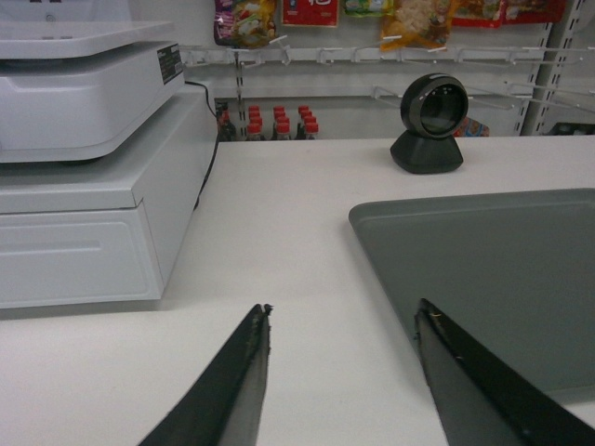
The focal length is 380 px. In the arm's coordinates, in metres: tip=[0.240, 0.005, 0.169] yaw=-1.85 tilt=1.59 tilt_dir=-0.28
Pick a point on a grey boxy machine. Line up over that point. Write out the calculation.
Grey boxy machine: pixel (108, 138)
Where the gripper would land: below the picture
Gap right in the picture ≈ -0.138 m
Gap up in the picture ≈ 0.173 m
Picture right, in the arm's axes = (cos(yaw), sin(yaw)) = (cos(-1.85), sin(-1.85)) = (-0.276, -0.961)
Picture up, in the arm's axes = (-sin(yaw), cos(yaw)) = (0.961, -0.276)
Move = gap right × picture right + gap up × picture up = -0.138 × (-0.276, -0.961) + 0.173 × (0.961, -0.276) = (0.204, 0.085) m
Target = tip + move = (0.240, 0.005) + (0.204, 0.085) = (0.444, 0.090) m
Distance to move = √(0.204² + 0.085²) = 0.221 m
Lined up to begin with (within 0.02 m)? 0.221 ≥ 0.02, so no
